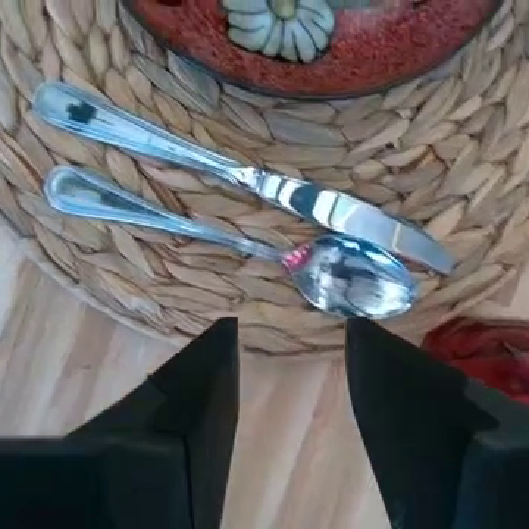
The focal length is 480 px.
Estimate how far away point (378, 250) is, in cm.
22.5
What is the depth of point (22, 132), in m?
0.223
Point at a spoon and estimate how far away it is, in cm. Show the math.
Position in the image: (356, 281)
Edges: (47, 201), (416, 294)
Span in the image = √((416 − 47)² + (294 − 201)²) = 381 px
True span ≈ 17.6 cm
Depth = focal length × true span ÷ span in the image = 480 × 17.6 ÷ 381 = 22.2 cm
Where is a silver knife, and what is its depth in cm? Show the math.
Position in the image: (71, 109)
Edges: (34, 94), (447, 252)
Span in the image = √((447 − 34)² + (252 − 94)²) = 442 px
True span ≈ 21.3 cm
Depth = focal length × true span ÷ span in the image = 480 × 21.3 ÷ 442 = 23.1 cm
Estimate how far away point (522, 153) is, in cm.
24.7
